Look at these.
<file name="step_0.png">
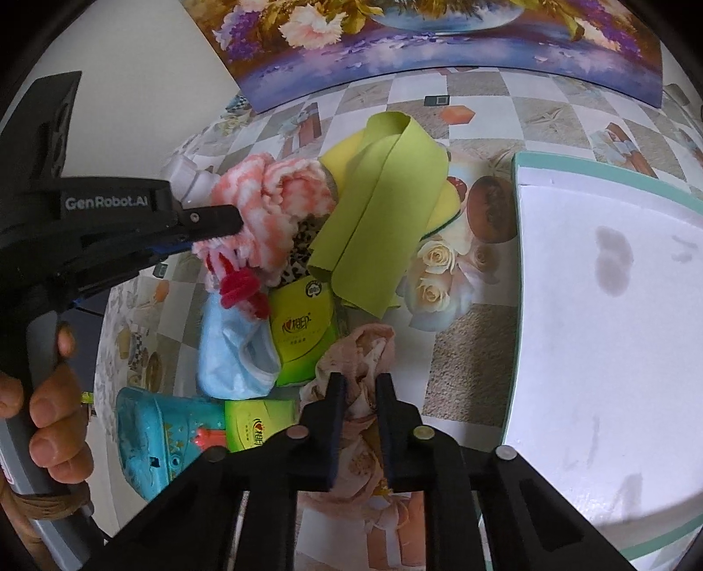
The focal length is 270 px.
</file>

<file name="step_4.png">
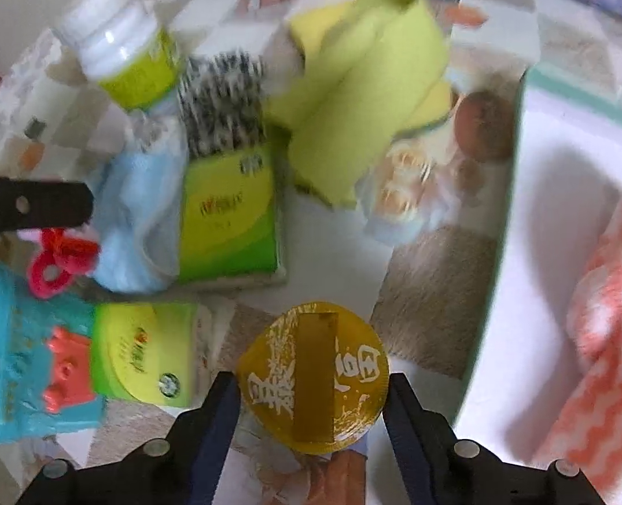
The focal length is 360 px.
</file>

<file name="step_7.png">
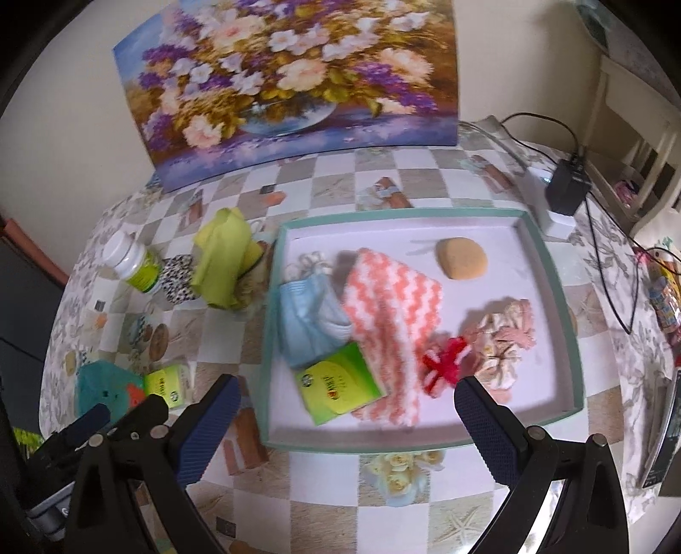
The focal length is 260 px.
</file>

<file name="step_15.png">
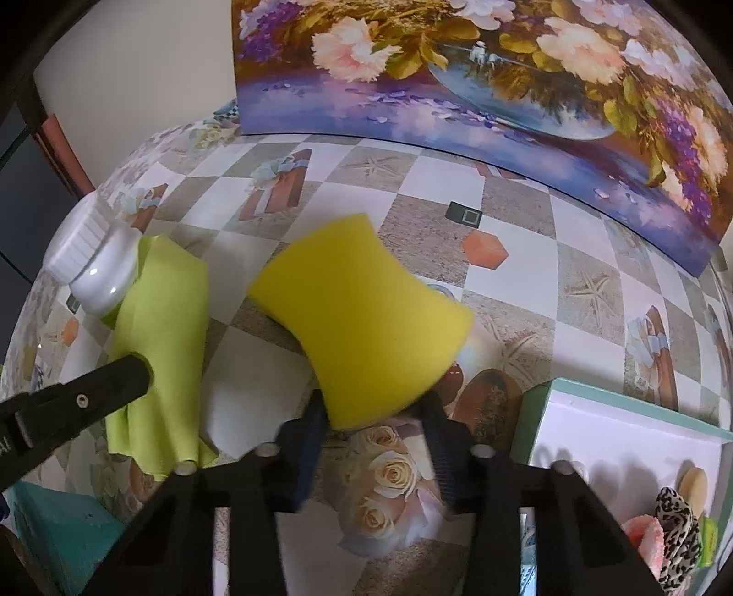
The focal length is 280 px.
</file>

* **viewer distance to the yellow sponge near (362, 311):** 10.9 cm
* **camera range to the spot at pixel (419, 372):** 10.3 cm
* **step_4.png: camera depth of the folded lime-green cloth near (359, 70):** 12.3 cm
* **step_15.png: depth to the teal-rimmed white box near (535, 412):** 9.9 cm
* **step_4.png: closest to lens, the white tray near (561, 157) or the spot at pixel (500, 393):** the spot at pixel (500, 393)
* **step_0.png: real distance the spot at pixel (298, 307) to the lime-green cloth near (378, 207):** 7.8 cm
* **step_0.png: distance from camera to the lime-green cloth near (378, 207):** 11.6 cm
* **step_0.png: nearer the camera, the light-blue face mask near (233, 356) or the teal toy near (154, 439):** the teal toy
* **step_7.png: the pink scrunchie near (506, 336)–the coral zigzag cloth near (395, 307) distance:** 10.2 cm
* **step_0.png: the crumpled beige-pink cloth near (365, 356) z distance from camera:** 12.7 cm
